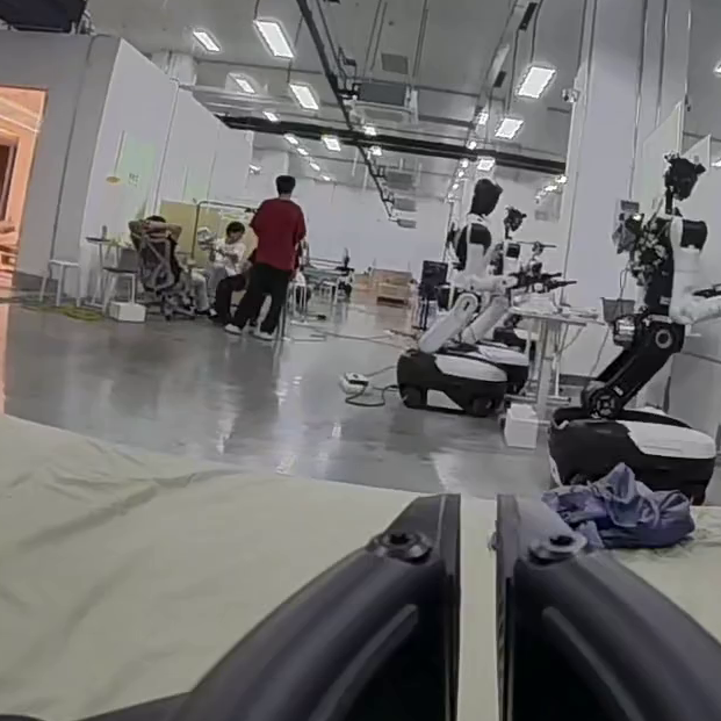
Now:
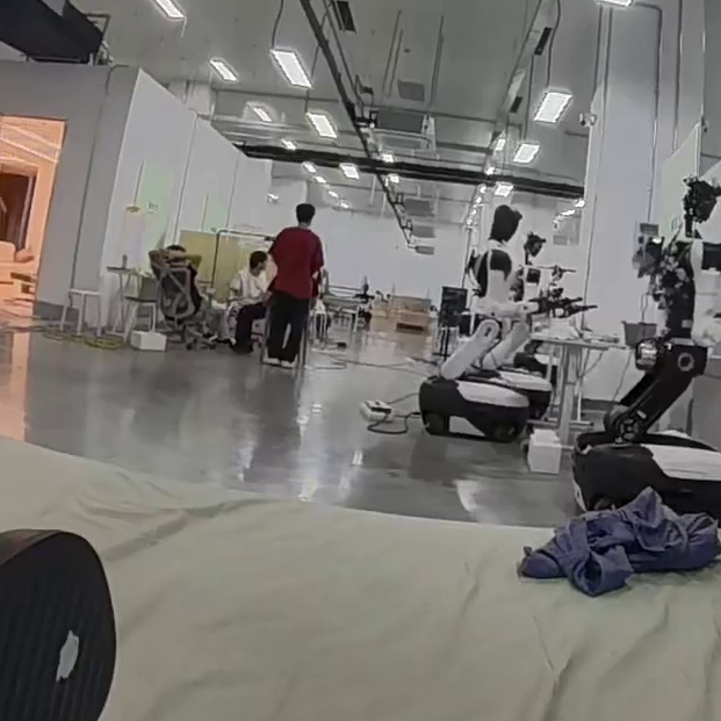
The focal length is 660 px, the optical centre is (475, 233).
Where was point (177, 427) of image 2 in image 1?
[155, 399]
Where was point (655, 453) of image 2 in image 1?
[631, 430]
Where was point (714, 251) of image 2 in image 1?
[694, 229]
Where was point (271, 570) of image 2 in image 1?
[239, 541]
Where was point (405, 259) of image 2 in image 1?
[386, 232]
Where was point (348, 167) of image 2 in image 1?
[330, 140]
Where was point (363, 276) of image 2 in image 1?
[344, 249]
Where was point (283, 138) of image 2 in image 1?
[265, 110]
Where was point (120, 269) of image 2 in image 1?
[99, 240]
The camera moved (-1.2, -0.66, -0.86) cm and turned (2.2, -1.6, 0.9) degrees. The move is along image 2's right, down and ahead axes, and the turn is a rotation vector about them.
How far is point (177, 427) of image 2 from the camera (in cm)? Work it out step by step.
Match in image 1: (155, 399)
Lens distortion: too large to triangulate
Depth by eye ≈ 342.1 cm
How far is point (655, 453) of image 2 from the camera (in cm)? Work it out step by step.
Match in image 1: (631, 430)
Lens distortion: too large to triangulate
Depth by eye ≈ 260.6 cm
